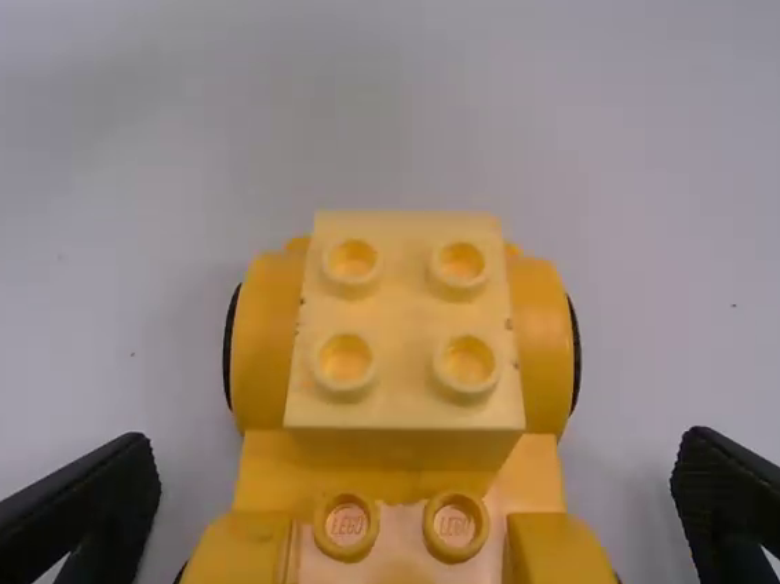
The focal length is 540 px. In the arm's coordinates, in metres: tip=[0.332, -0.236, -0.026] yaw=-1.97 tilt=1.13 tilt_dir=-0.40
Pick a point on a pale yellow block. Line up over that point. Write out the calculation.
Pale yellow block: pixel (405, 322)
Going straight down, the gripper lands at: (416, 460)
Error right in the picture ≈ -0.001 m
Error up in the picture ≈ 0.010 m
Picture right, in the arm's axes = (cos(yaw), sin(yaw)) = (cos(-1.97), sin(-1.97)) = (-0.389, -0.921)
Picture up, in the arm's axes = (-sin(yaw), cos(yaw)) = (0.921, -0.389)
Move = error right · picture right + error up · picture up = -0.001 · (-0.389, -0.921) + 0.010 · (0.921, -0.389) = (0.010, -0.003) m
New position = tip + move = (0.332, -0.236) + (0.010, -0.003) = (0.342, -0.239) m
Length of the move = √(0.010² + (-0.003)²) = 0.010 m
Lined up already (within 0.02 m)? 0.010 < 0.02, so yes
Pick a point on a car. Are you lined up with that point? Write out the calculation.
Car: pixel (400, 451)
Going straight down, the gripper lands at: (416, 460)
Error right in the picture ≈ -0.002 m
Error up in the picture ≈ -0.005 m
Picture right, in the arm's axes = (cos(yaw), sin(yaw)) = (cos(-1.97), sin(-1.97)) = (-0.389, -0.921)
Picture up, in the arm's axes = (-sin(yaw), cos(yaw)) = (0.921, -0.389)
Move = error right · picture right + error up · picture up = -0.002 · (-0.389, -0.921) + (-0.005) · (0.921, -0.389) = (-0.004, 0.004) m
New position = tip + move = (0.332, -0.236) + (-0.004, 0.004) = (0.328, -0.232) m
Length of the move = √((-0.004)² + 0.004²) = 0.006 m
Lined up (within 0.02 m)? 0.006 < 0.02, so yes
